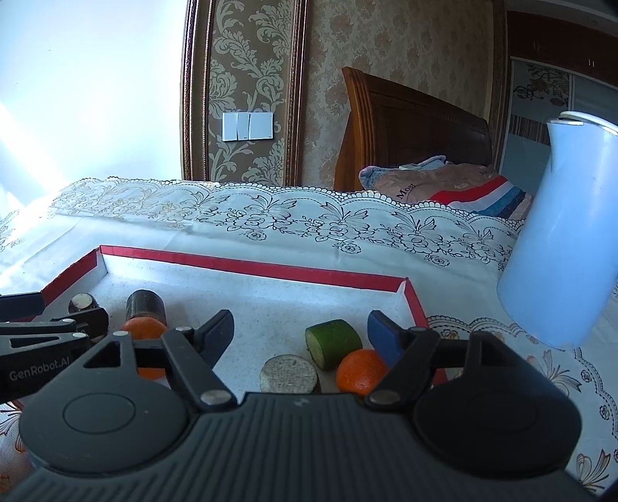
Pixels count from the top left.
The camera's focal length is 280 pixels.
Query: Which is closer to where the photo was taken from, the tray at x=247, y=267 or the spot at x=324, y=336?
Result: Weighing the tray at x=247, y=267 against the spot at x=324, y=336 for camera distance, the nearer is the spot at x=324, y=336.
Query: So how far away from us is the orange at x=361, y=372 in this picture? I need it in m.
Result: As far as I can tell, the orange at x=361, y=372 is 0.140 m from the camera.
Query: Nearer to camera: the pale disc at x=289, y=373, or the dark cylinder at x=145, y=307?
Result: Weighing the pale disc at x=289, y=373 against the dark cylinder at x=145, y=307 for camera distance, the nearer is the pale disc.
Query: Distance between the tray at x=247, y=267 and the dark cylinder at x=145, y=307 please
I need it in m.
Result: The direct distance between the tray at x=247, y=267 and the dark cylinder at x=145, y=307 works out to 0.098 m.
